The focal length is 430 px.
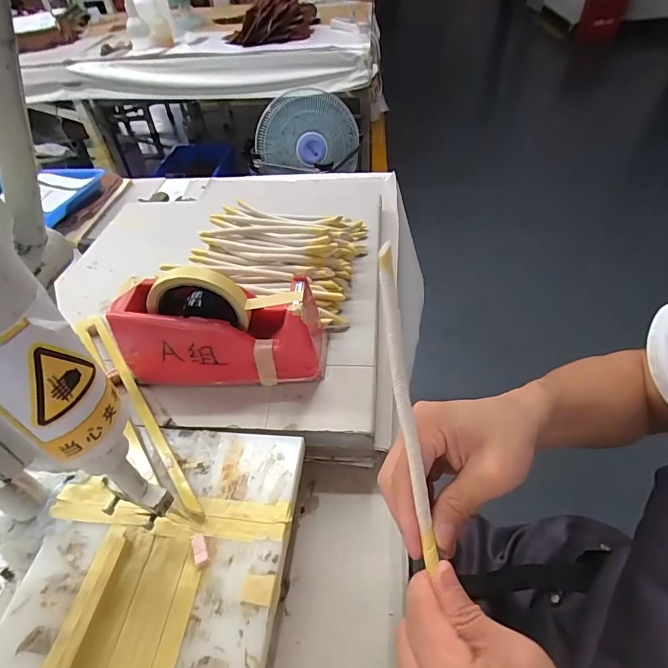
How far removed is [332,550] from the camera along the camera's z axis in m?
0.387

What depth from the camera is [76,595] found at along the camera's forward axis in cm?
32.1

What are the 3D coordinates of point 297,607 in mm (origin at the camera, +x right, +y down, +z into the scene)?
(-31, 229, 357)

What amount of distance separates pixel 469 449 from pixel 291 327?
8.18 inches

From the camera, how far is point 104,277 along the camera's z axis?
0.593 metres

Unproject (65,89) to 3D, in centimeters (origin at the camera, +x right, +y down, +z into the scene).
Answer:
(-103.6, -94.3, 164.7)

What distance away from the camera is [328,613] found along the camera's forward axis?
0.352 m

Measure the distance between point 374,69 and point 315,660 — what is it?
6.225 feet

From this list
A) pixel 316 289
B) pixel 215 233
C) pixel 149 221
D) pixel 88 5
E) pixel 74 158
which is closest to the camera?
pixel 316 289

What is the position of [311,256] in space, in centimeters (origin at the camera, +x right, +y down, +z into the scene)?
(-2.7, -9.2, 50.6)

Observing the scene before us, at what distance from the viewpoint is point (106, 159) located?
71.82 inches

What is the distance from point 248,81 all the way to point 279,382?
164.0 cm

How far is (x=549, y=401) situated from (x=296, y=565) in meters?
0.257

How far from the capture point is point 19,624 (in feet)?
1.018

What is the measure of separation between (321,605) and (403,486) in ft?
0.538

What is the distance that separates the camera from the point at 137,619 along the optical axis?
0.305 meters

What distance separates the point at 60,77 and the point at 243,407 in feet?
6.110

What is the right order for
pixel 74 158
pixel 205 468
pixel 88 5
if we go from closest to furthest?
pixel 205 468
pixel 74 158
pixel 88 5

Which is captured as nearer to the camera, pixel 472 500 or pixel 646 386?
pixel 472 500

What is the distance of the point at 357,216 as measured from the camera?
2.424 feet

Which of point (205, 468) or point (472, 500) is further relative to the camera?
point (205, 468)

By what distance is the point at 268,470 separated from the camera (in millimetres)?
377

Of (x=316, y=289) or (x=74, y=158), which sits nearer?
(x=316, y=289)
